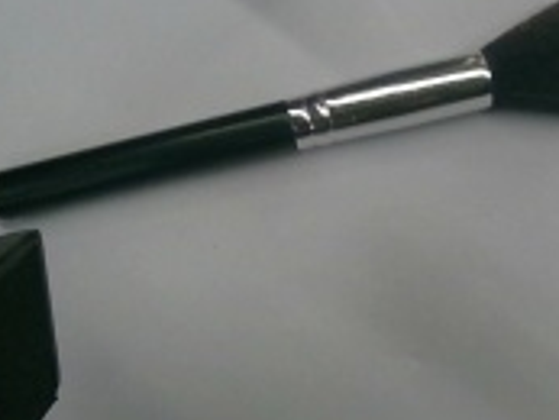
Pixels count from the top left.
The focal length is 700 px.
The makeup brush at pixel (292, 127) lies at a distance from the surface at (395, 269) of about 4.0 cm.
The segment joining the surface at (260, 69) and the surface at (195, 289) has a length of 5.6 cm.
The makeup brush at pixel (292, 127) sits 16.1 cm from the camera.
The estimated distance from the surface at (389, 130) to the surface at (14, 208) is 8.9 cm.
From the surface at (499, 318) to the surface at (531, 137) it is 4.3 cm.
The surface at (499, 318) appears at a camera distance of 15.3 cm.
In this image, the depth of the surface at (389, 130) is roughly 16.4 cm.
